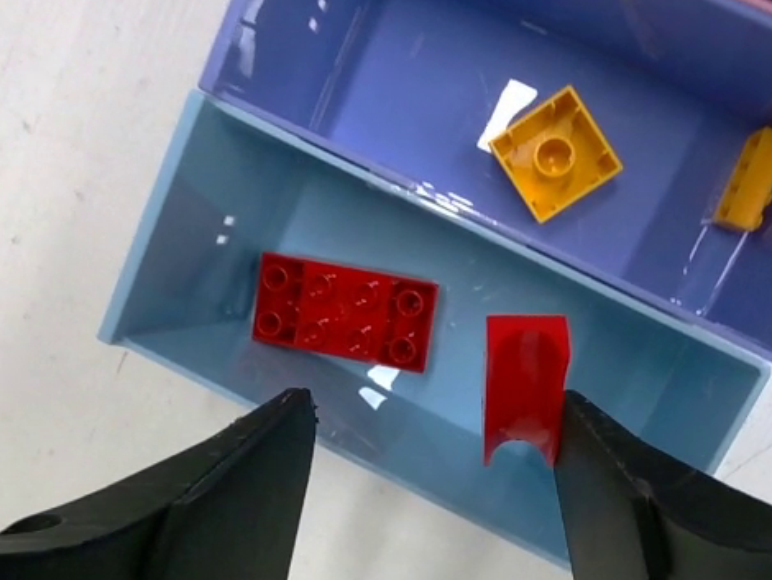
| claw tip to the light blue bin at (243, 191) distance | 0.105m. |
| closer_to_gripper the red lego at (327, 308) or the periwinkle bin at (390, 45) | The red lego. |
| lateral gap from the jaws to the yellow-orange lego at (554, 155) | Right 0.040m. |
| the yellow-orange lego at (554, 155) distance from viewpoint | 0.208m. |
